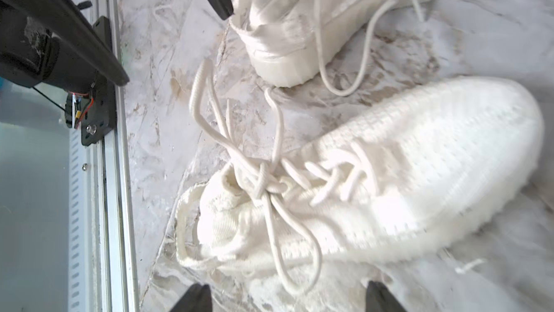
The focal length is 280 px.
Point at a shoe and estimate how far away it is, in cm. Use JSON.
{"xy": [402, 181], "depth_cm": 15.8}
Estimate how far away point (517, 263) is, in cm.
15.6
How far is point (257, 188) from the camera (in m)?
0.16
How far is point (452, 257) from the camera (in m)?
0.17
